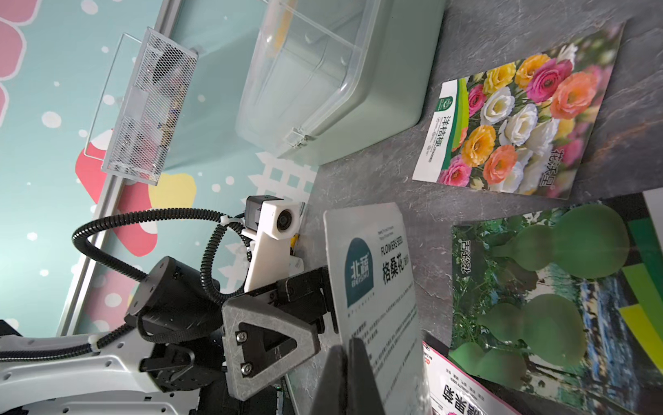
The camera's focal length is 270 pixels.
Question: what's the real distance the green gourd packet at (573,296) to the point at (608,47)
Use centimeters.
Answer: 16.2 cm

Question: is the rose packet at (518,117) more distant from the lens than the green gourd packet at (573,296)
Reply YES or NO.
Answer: YES

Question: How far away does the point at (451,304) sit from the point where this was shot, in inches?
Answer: 9.6 in

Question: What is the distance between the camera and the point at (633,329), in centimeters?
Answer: 13.7 cm

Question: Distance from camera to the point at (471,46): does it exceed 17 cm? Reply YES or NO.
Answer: YES

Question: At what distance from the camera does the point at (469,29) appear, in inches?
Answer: 13.0 in

